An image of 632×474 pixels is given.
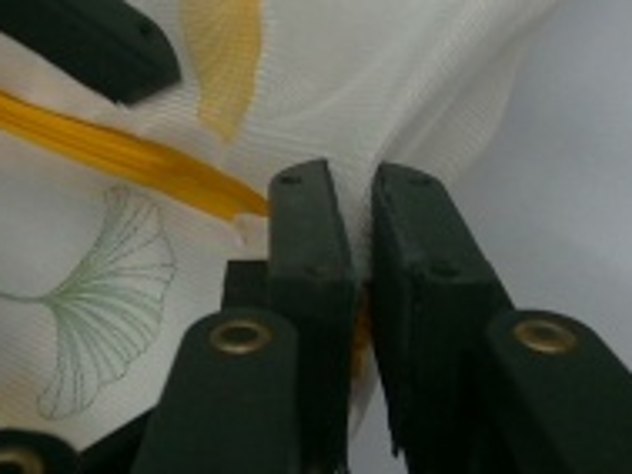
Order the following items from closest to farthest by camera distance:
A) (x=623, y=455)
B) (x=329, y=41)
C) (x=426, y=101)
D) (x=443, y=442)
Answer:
(x=623, y=455) → (x=443, y=442) → (x=426, y=101) → (x=329, y=41)

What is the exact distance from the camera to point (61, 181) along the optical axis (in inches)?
7.13

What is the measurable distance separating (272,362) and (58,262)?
123 millimetres

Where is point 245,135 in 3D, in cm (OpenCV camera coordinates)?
(-1.4, -2.0, 14.1)

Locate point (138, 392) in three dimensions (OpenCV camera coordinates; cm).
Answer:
(-3.9, 3.4, 16.3)

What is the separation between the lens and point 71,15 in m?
0.14

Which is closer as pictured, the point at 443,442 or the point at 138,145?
the point at 443,442

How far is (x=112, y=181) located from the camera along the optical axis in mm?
177

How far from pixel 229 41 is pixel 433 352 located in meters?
0.10

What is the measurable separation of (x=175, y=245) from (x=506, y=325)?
0.360ft

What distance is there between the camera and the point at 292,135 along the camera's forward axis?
0.424 feet

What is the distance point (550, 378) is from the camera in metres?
0.07

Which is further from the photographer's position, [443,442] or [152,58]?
[152,58]

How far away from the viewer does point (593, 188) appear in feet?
0.57

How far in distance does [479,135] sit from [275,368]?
0.10 metres

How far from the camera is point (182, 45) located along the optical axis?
0.525 feet

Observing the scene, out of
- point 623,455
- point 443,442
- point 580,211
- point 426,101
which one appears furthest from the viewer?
point 580,211

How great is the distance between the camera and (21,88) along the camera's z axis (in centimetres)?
18.5

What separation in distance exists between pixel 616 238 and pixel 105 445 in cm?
13.8

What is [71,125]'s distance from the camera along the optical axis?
177 mm

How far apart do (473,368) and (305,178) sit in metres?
0.04

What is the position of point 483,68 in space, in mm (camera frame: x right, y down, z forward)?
(32, -32, 138)

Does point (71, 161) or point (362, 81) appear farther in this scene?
point (71, 161)
